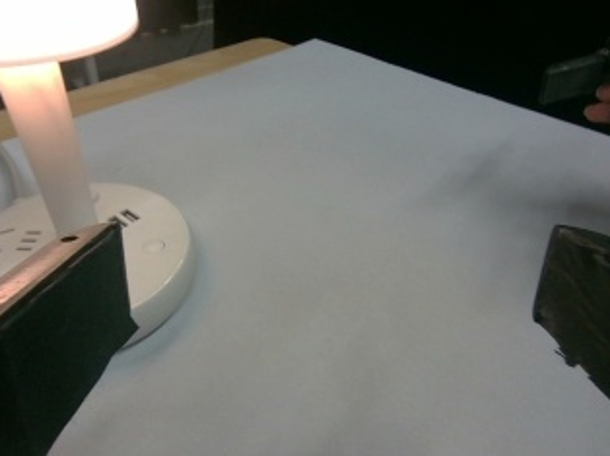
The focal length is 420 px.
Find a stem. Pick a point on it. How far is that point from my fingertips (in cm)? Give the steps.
Where the fingertips would meet: at (329, 247), depth: about 11.2 cm
Stem: at (45, 136), depth: about 17.5 cm
Ahead = object depth - fingertip depth = 17.5 - 11.2 = 6.3 cm
Right of the fingertips: about -11.3 cm
Down from the fingertips: about -4.2 cm
Total distance = sqrt(ahead^2 + right^2 + down^2) = sqrt(6.3^2 + (-11.3)^2 + (-4.2)^2) = 13.6 cm
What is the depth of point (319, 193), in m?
0.335
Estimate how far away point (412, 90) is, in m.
0.525
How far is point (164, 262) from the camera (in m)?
0.223
